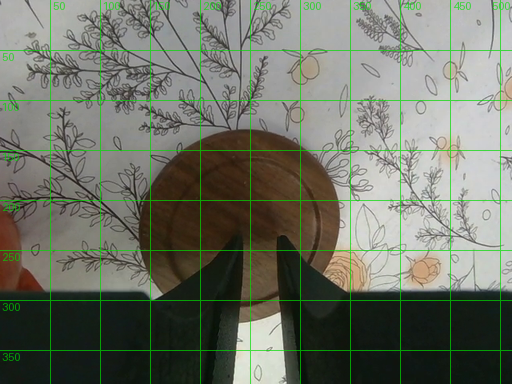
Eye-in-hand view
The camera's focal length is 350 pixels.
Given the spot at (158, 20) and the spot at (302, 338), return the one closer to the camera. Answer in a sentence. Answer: The spot at (302, 338) is closer.
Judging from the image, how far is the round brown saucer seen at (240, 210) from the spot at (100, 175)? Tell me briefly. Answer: Straight line: 5.8 cm.
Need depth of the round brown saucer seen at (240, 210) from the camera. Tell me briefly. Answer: Approximately 14.9 cm.
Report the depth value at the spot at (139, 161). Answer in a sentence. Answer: The spot at (139, 161) sits about 14.1 cm away.
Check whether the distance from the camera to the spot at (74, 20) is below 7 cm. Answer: Nope
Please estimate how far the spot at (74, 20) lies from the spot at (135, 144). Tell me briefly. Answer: approx 4.8 cm
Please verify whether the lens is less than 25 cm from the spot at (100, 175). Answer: Yep
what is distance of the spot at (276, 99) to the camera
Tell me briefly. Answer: Maybe 14.8 cm.
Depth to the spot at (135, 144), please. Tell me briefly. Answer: About 13.9 cm.
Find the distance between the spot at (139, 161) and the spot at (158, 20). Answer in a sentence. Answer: My estimate is 5.4 cm.
